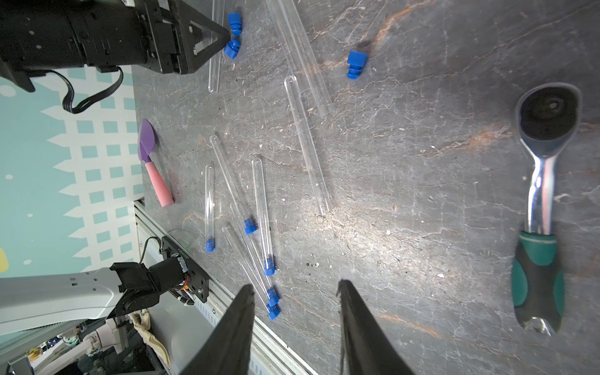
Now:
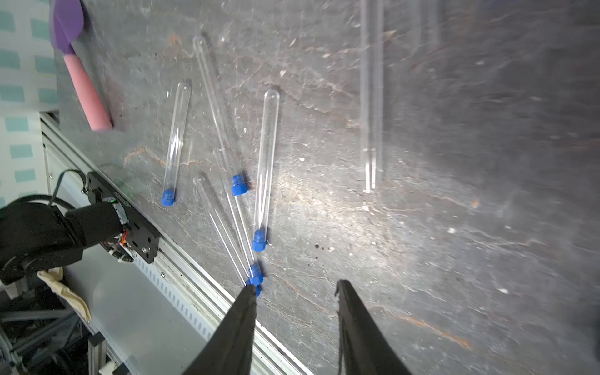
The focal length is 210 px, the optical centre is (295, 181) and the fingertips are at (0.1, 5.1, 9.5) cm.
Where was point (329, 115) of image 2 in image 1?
[291, 166]
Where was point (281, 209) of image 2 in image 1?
[279, 239]
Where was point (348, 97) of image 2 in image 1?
[299, 152]
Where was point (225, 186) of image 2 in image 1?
[242, 229]
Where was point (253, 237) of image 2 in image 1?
[265, 265]
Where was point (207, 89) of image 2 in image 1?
[221, 164]
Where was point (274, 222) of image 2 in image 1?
[277, 251]
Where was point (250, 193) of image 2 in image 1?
[258, 231]
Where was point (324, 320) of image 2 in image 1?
[329, 331]
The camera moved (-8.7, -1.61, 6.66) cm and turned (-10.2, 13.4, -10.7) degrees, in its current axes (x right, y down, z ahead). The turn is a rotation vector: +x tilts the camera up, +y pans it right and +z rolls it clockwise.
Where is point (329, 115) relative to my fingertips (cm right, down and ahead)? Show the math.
In image 1: (291, 166)
Lens distortion: small
With the camera's turn undone = (291, 166) rotated by (10.2, -13.4, 10.7) degrees = (247, 121)
Disparity in x = 247 - 329 = -82 px
Pixels from centre = 247 - 295 = -48 px
Depth = (focal length × move right - pixels from centre × move ahead) / disparity = (210 × (-8.7) - (-48) × 6.66) / (-82) = (-1827 - (-319.68)) / (-82) = -1507.32 / (-82) = 18.4 cm
Right of the camera ≈ 3.0 cm
Down from the camera ≈ -5.4 cm
From the fingertips = (right, down, depth) - fingertips = (3.0, -5.4, 18.4) - (0.1, 5.1, 9.5) = (2.9, -10.5, 8.9) cm
Is that point where the fingertips would close? no
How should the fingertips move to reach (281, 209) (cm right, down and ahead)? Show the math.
In image 1: (279, 239)
Lens distortion: small
With the camera's turn undone = (279, 239) rotated by (10.2, -13.4, 10.7) degrees = (222, 194)
Disparity in x = 222 - 281 = -59 px
Pixels from centre = 222 - 295 = -73 px
Depth = (focal length × move right - pixels from centre × move ahead) / disparity = (210 × (-8.7) - (-73) × 6.66) / (-59) = (-1827 - (-486.18)) / (-59) = -1340.82 / (-59) = 22.7 cm
Right of the camera ≈ -1.5 cm
Down from the camera ≈ 2.8 cm
From the fingertips = (right, down, depth) - fingertips = (-1.5, 2.8, 22.7) - (0.1, 5.1, 9.5) = (-1.6, -2.3, 13.2) cm
Is that point where the fingertips would close? no
